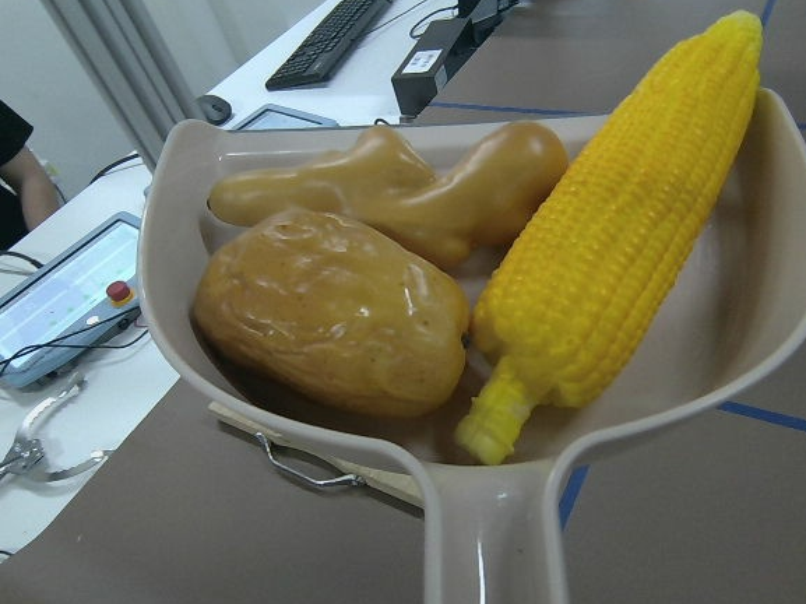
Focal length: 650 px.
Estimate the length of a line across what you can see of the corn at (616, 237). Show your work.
True size ≈ 4.1 cm
Opposite edges: (550, 194), (675, 276)
Size in pixels = √((675 - 550)² + (276 - 194)²) = 149 px
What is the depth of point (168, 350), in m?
0.150
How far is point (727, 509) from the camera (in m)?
0.436
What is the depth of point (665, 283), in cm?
17.4
